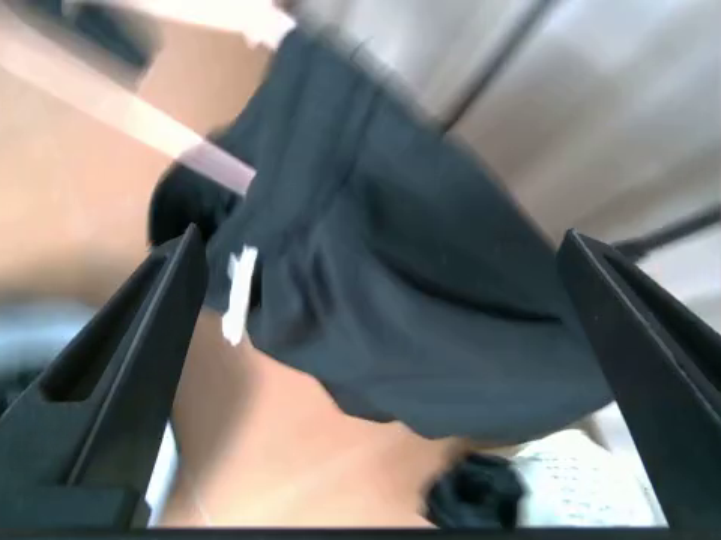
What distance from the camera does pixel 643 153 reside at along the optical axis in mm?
703

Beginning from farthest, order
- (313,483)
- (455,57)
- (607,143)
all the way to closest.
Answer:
(313,483)
(455,57)
(607,143)

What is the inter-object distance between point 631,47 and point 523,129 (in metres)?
0.24

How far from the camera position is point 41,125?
1.21 m

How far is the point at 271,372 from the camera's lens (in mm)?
1204

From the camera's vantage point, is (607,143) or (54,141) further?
(54,141)

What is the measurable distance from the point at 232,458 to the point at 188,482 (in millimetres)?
107

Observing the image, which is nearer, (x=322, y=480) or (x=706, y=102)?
(x=706, y=102)

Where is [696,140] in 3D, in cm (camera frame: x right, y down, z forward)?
(43.6, -16.9, 63.2)

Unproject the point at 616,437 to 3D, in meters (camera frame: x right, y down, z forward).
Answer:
(0.535, 0.350, 1.014)

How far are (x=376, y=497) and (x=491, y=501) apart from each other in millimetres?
357

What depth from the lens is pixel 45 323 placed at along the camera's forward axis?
870mm

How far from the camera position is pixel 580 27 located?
678mm

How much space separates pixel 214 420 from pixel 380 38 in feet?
3.21

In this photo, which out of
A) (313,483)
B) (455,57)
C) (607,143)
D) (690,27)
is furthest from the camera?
(313,483)

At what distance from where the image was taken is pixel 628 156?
2.360ft

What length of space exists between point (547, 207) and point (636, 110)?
25.9 cm

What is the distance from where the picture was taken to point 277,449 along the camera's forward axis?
3.797 feet

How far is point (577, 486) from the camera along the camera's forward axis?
1119 millimetres

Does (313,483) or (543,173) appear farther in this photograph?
(313,483)

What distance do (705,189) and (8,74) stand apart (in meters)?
1.55

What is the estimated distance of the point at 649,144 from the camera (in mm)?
684

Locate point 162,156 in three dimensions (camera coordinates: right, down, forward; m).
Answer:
(-0.536, -0.307, 1.288)
